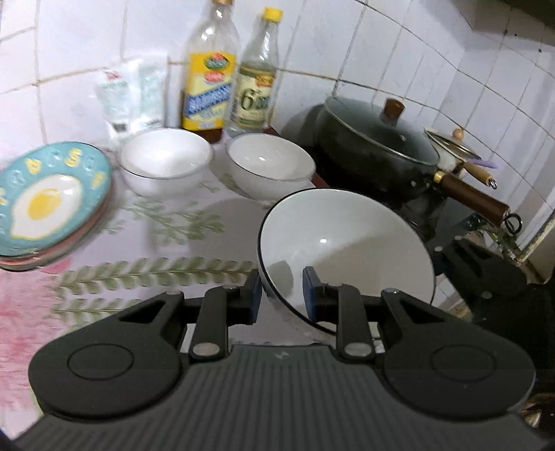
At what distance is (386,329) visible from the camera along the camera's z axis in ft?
0.27

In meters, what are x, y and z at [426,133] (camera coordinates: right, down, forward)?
(0.447, -0.247, 0.675)

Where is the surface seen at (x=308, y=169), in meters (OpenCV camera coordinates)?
(0.039, -0.059, 0.344)

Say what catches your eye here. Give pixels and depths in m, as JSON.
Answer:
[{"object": "dark lidded pot", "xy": [375, 153], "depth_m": 0.371}, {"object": "leaf-print tablecloth", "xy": [149, 274], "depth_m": 0.229}, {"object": "white packet", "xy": [132, 97], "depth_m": 0.315}]

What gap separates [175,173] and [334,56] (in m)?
0.41

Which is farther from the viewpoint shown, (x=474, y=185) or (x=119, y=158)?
(x=474, y=185)

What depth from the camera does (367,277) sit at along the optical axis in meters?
0.19

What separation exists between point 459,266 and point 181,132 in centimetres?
35.0

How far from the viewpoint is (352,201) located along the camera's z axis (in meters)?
0.20

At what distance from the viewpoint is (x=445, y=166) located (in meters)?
0.64

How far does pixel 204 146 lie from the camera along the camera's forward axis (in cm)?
31.8

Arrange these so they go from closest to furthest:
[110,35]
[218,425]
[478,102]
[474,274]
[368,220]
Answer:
1. [218,425]
2. [474,274]
3. [368,220]
4. [110,35]
5. [478,102]

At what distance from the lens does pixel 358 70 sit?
536 millimetres

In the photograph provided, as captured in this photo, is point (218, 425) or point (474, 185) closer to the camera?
point (218, 425)

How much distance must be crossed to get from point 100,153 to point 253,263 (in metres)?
0.24

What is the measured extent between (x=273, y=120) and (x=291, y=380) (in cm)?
54.0

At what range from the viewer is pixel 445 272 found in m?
0.17

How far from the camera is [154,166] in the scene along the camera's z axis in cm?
32.1
